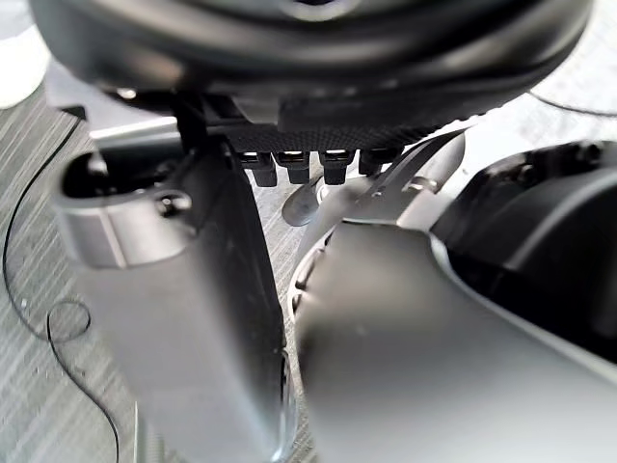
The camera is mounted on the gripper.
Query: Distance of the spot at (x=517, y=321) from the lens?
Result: 60 millimetres
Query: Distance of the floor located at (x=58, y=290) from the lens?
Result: 616 millimetres
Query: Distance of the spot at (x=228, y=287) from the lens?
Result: 53 millimetres
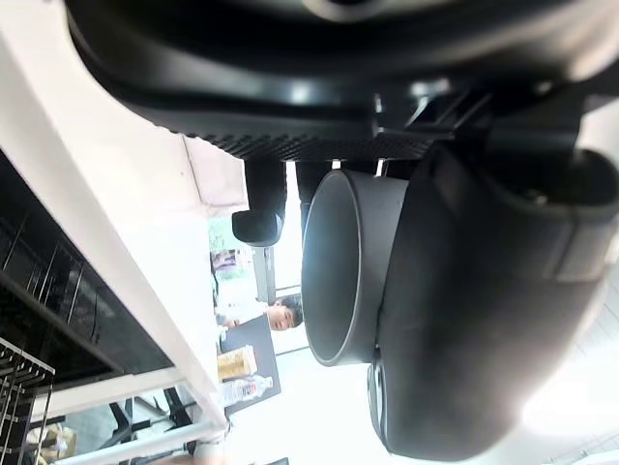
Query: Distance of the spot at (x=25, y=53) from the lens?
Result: 169 millimetres
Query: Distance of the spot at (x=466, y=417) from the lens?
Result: 61 millimetres
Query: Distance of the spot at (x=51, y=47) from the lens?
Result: 201 millimetres
